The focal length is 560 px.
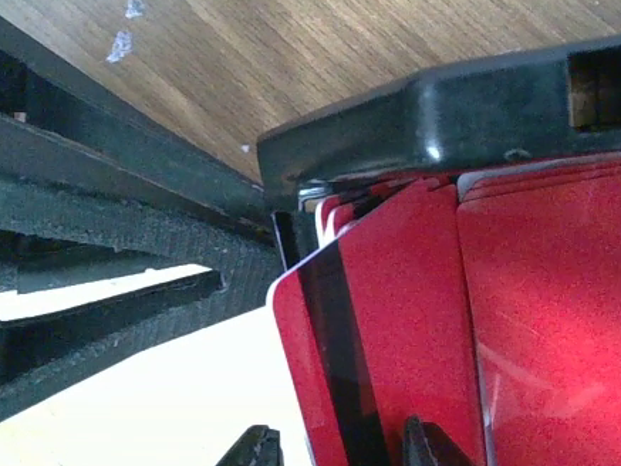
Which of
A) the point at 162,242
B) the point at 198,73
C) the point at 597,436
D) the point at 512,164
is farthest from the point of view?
the point at 198,73

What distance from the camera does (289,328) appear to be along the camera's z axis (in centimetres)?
7.6

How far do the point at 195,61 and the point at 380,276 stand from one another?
8.2 cm

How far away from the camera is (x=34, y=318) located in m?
0.113

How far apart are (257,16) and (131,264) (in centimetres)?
6.8

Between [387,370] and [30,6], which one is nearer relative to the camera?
[387,370]

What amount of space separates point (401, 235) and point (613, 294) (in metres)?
0.051

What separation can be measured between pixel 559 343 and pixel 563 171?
0.038 meters

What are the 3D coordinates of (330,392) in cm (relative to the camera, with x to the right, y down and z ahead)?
(0.3, 2.4, 8.1)

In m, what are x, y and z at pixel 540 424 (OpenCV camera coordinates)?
(0.054, 0.044, 0.124)

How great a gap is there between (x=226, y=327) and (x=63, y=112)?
0.069 m

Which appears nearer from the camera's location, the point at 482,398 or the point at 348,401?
the point at 348,401

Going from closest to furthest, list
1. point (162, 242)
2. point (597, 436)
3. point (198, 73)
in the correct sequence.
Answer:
point (162, 242) → point (597, 436) → point (198, 73)

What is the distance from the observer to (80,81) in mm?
122

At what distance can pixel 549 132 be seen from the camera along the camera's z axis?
50 millimetres

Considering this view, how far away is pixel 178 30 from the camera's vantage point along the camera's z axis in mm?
144

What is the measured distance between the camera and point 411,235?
104mm

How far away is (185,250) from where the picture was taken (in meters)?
0.104

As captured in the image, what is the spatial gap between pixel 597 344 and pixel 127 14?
14.0 centimetres

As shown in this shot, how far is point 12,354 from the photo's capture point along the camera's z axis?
107 mm

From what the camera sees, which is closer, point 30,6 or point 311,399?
point 311,399

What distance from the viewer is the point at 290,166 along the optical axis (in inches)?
3.29

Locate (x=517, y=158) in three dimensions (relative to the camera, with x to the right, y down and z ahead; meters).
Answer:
(0.020, -0.007, 0.052)
